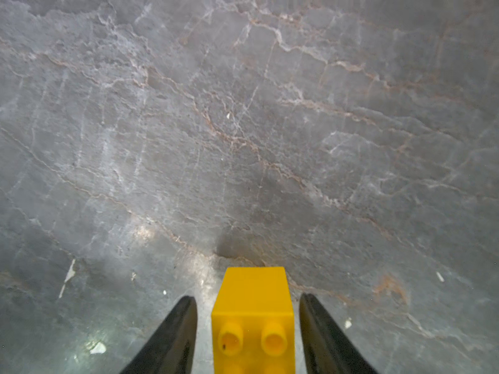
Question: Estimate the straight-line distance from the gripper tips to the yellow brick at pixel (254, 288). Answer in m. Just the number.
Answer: 0.008

